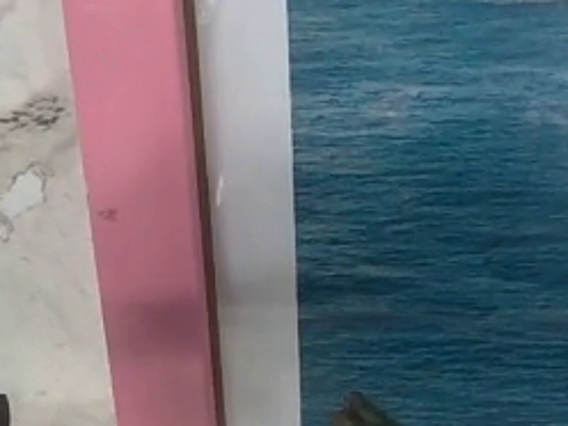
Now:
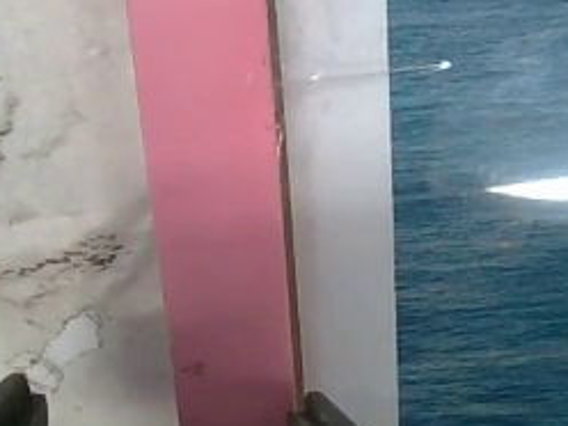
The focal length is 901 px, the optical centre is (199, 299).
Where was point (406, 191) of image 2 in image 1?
[301, 59]
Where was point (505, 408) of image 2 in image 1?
[392, 271]
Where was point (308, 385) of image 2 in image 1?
[215, 240]
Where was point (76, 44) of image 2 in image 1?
out of view
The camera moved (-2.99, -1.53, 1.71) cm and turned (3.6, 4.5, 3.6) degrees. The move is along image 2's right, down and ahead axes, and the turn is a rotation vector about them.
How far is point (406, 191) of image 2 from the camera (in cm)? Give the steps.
Same point in image 1: (301, 59)
Lens distortion: small
Corrected for the turn = (301, 59) rotated by (-3.6, -4.5, -3.6) degrees = (216, 116)
Parallax in x = 216 - 406 = -190 px
Pixels from centre = 216 - 199 = 17 px
Depth = (focal length · move right - pixels from centre · move ahead) / parallax = (901 · (-2.99) - 17 · 1.71) / (-190) = (-2693.99 - 29.07) / (-190) = -2723.06 / (-190) = 14.3 cm
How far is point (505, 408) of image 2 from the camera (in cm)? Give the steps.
Same point in image 1: (392, 271)
Lens distortion: small
Corrected for the turn = (392, 271) rotated by (-3.6, -4.5, -3.6) degrees = (319, 318)
Parallax in x = 319 - 505 = -186 px
Pixels from centre = 319 - 199 = 120 px
Depth = (focal length · move right - pixels from centre · move ahead) / parallax = (901 · (-2.99) - 120 · 1.71) / (-186) = (-2693.99 - 205.2) / (-186) = -2899.19 / (-186) = 15.6 cm
